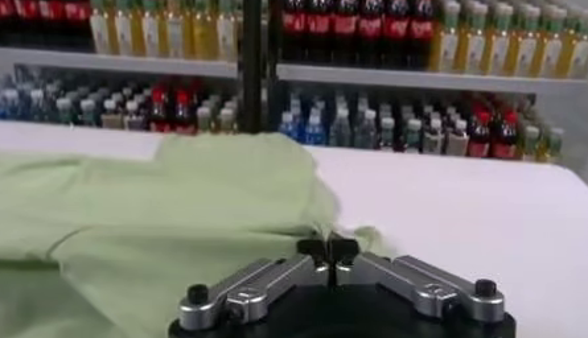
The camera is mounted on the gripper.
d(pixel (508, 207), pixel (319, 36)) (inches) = 35.4
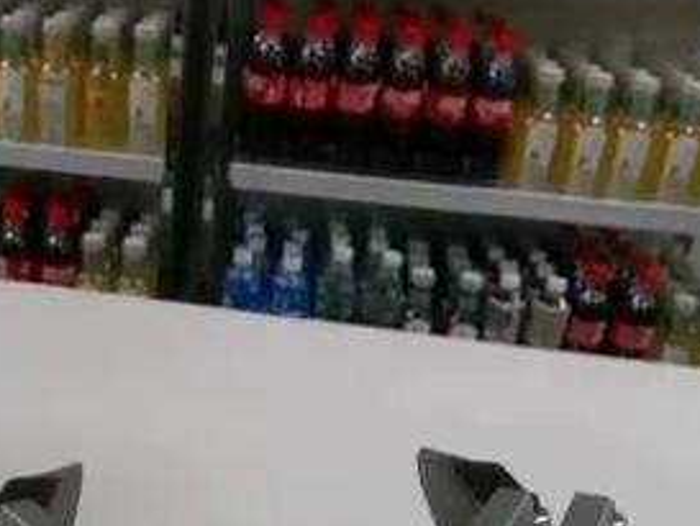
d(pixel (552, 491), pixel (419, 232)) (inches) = 44.9
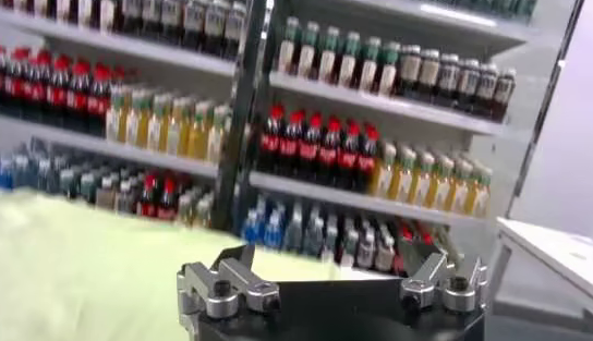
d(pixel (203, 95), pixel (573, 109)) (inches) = 71.9
